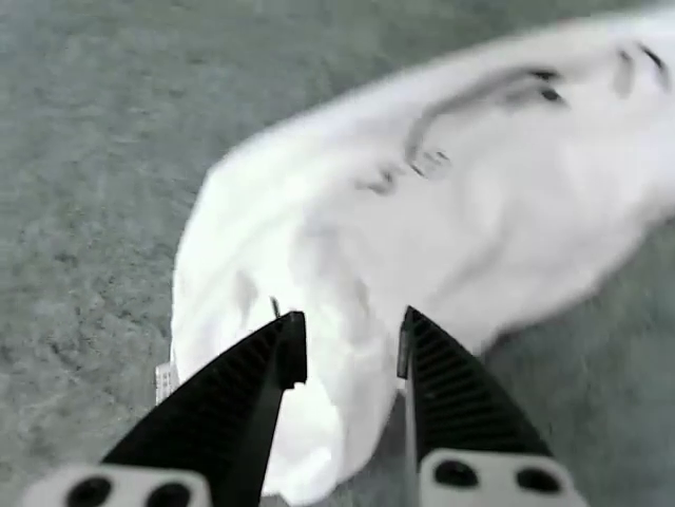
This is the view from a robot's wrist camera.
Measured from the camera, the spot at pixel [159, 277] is 20.4 centimeters away.
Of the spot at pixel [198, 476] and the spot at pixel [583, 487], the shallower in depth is the spot at pixel [198, 476].
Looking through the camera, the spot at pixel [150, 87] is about 19.8 centimeters away.
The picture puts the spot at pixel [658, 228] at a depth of 20.5 centimeters.
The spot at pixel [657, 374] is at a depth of 20.9 centimeters.
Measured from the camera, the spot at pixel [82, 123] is 19.9 centimeters away.
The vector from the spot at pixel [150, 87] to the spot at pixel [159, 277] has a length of 7.9 centimeters.
